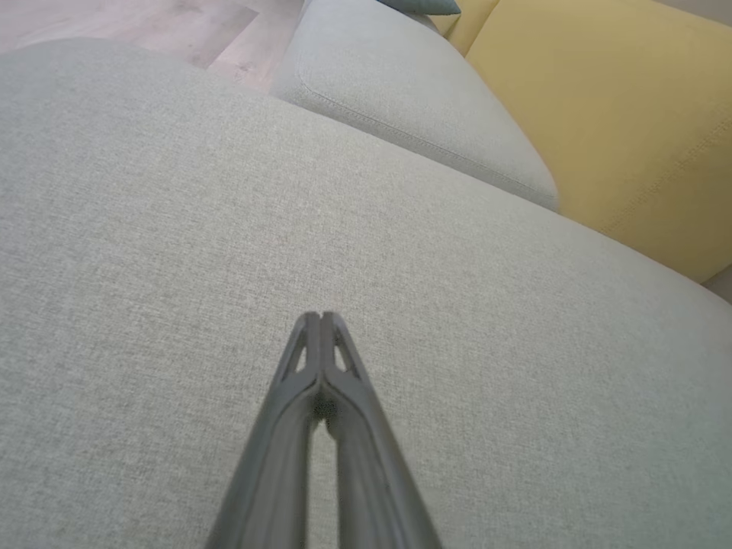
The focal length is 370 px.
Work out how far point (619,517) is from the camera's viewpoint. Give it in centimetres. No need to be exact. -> 22 cm
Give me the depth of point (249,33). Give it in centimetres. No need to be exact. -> 169 cm
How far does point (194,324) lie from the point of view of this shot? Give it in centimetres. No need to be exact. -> 17 cm
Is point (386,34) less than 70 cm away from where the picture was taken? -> no
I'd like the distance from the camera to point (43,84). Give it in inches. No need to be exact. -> 10 in
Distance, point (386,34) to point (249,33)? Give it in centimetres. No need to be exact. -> 111 cm
